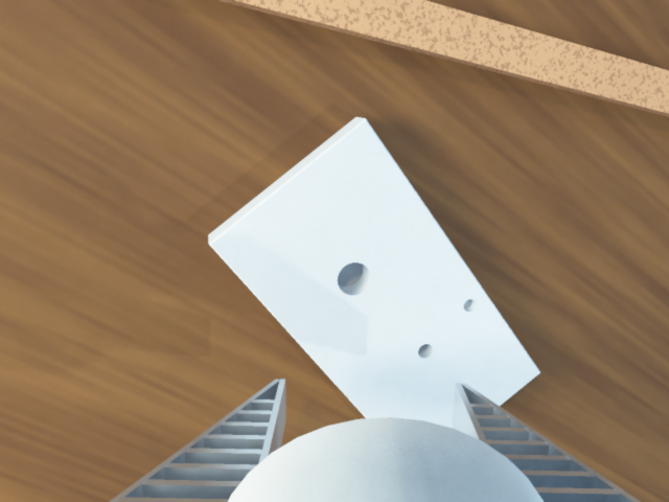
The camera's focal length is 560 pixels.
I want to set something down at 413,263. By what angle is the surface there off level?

approx. 0 degrees

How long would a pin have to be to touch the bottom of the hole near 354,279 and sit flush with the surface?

approx. 1 cm

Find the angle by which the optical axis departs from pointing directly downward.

approx. 21 degrees

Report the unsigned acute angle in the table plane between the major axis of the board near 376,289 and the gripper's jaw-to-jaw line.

approx. 52 degrees

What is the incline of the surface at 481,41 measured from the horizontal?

approx. 0 degrees

